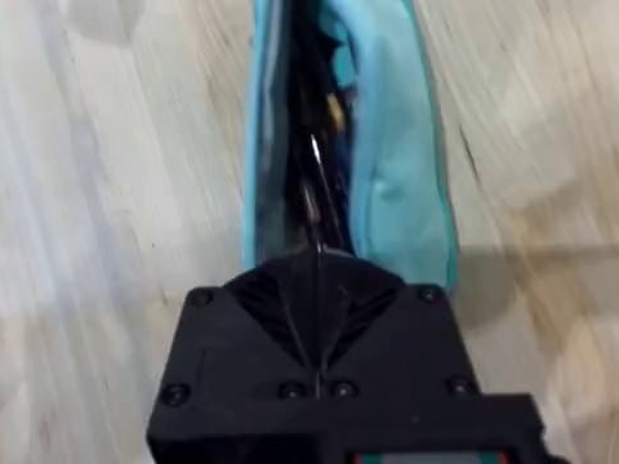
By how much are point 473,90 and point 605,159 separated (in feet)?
0.244

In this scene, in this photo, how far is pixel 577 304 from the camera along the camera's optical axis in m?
0.241

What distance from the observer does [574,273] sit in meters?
0.241

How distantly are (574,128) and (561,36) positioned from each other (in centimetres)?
4.8

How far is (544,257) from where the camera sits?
9.65 inches

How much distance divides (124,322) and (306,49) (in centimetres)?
21.7

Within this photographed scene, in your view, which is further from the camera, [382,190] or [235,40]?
[235,40]

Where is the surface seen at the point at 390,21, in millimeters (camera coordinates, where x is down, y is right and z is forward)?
(-100, 38, 222)

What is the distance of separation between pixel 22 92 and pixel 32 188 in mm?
73

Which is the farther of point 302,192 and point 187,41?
point 187,41

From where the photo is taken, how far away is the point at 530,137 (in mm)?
247

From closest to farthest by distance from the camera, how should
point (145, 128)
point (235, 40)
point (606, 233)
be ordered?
point (606, 233), point (235, 40), point (145, 128)

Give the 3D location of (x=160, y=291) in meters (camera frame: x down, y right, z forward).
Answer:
(0.040, -0.099, 0.315)

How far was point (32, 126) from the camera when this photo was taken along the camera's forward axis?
0.346 metres

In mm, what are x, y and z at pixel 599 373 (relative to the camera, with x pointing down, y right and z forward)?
(72, 146, 238)

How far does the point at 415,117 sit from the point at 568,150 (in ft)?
0.280

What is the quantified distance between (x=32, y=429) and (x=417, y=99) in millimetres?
350

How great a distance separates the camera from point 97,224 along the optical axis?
1.082 ft

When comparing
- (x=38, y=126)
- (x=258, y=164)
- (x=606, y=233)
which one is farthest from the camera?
(x=38, y=126)

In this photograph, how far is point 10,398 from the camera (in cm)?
35.3

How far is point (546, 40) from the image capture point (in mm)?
244

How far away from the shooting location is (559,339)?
9.59 inches

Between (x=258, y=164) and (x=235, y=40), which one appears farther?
(x=235, y=40)
